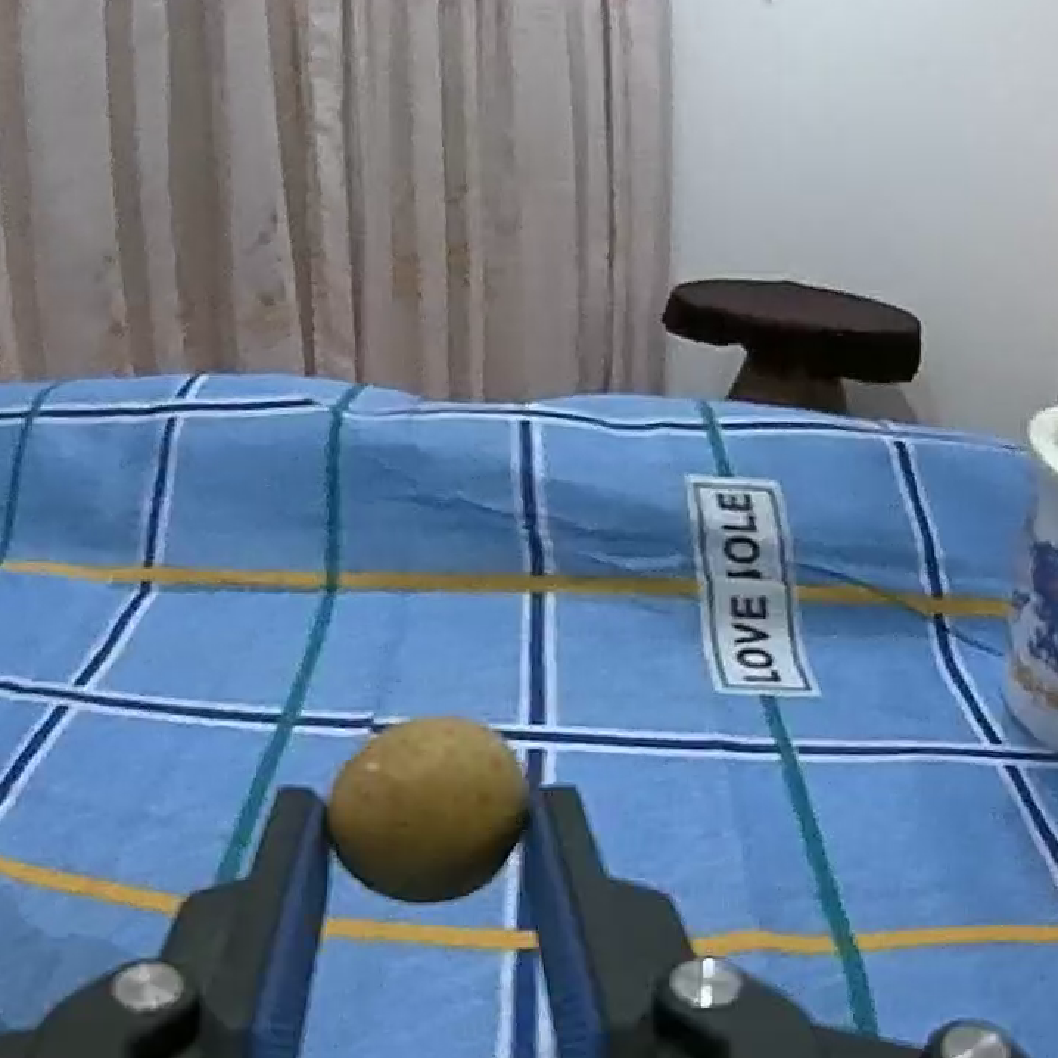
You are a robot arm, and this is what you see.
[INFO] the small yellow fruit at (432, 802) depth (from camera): 11 cm
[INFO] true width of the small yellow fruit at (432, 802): 3 cm
